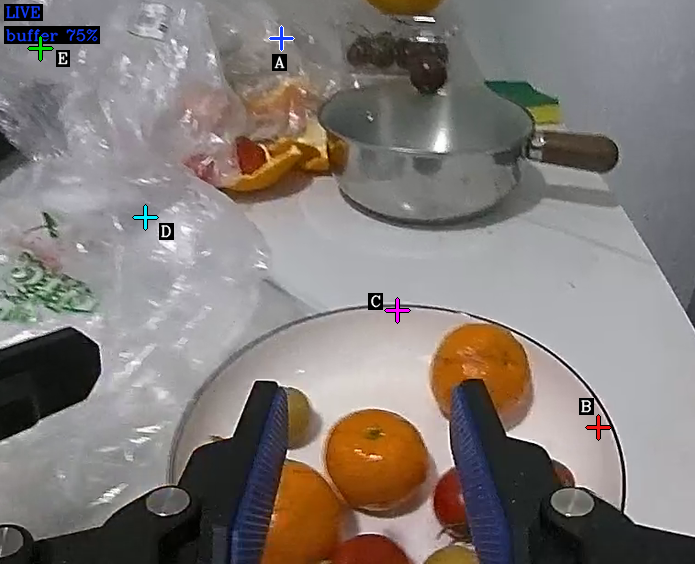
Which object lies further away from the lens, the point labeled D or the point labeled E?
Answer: The point labeled E.
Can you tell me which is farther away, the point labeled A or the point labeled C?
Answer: The point labeled A.
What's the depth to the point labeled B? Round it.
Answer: 8 inches.
